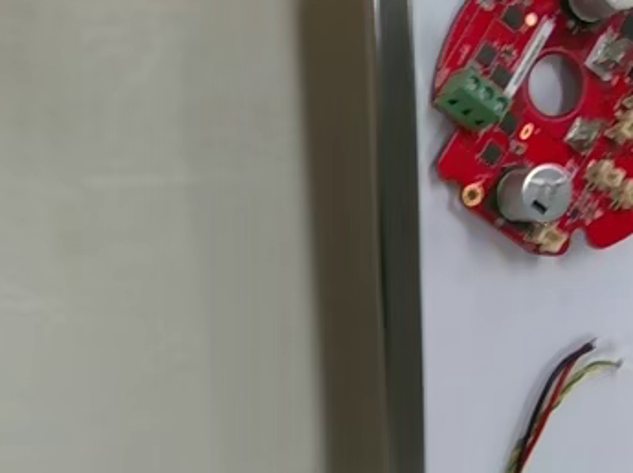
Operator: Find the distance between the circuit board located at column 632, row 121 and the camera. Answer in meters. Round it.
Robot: 0.22
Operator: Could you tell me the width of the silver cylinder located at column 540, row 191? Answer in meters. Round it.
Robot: 0.02
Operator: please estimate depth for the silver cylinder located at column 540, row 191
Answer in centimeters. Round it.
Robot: 20
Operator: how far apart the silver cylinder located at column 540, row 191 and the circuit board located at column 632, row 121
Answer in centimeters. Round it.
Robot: 4
